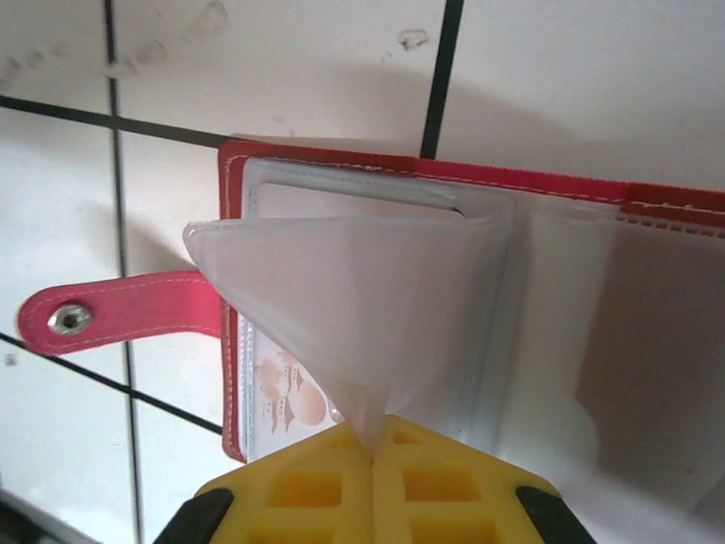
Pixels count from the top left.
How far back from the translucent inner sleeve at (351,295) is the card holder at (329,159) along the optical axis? About 2.8 cm.
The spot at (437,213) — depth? About 10.2 cm.
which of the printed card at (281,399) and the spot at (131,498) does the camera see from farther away The spot at (131,498).
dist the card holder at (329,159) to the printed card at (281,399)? About 6.7 cm.
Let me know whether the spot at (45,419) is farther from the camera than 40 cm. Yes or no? No.
